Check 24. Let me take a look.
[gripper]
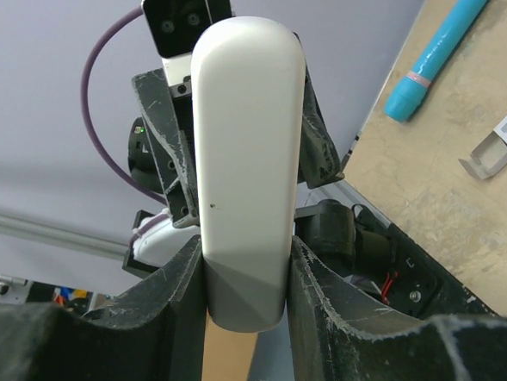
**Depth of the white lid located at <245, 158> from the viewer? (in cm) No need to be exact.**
10 centimeters

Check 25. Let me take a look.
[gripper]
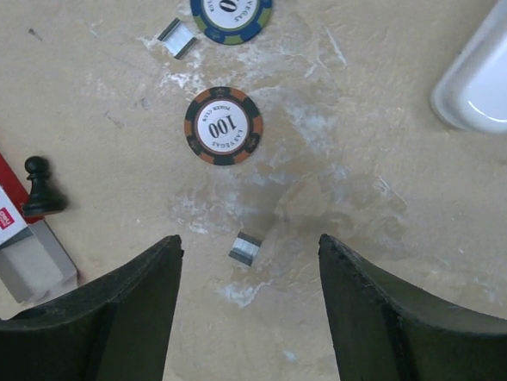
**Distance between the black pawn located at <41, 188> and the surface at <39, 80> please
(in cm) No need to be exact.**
6 centimeters

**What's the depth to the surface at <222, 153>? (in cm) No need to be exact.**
19 centimeters

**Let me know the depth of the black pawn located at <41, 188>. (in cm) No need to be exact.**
20 centimeters

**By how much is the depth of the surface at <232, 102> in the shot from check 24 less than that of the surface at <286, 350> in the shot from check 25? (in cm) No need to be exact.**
12 centimeters

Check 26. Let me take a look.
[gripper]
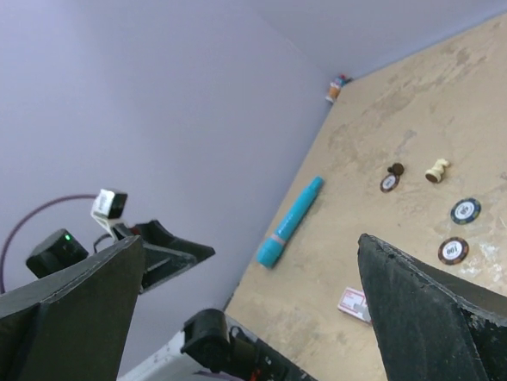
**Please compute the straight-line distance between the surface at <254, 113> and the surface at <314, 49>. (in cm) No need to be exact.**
26 centimeters

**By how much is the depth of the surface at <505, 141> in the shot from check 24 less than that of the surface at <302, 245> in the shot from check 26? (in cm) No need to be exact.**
39 centimeters

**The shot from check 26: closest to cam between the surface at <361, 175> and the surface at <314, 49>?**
The surface at <361, 175>

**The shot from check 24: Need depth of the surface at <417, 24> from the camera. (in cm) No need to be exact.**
63 centimeters

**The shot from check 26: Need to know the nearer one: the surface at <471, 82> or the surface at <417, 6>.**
The surface at <471, 82>

